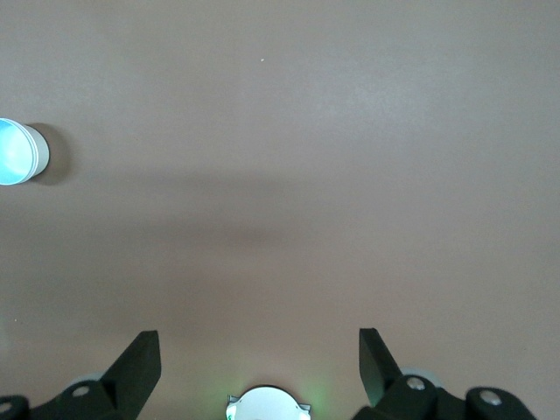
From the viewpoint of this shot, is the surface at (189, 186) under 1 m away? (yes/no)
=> Yes
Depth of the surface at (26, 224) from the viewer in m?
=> 0.707 m
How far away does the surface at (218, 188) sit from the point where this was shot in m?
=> 0.654 m
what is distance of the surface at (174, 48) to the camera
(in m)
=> 0.601 m
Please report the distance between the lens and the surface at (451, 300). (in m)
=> 0.667 m
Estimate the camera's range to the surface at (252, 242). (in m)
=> 0.674 m
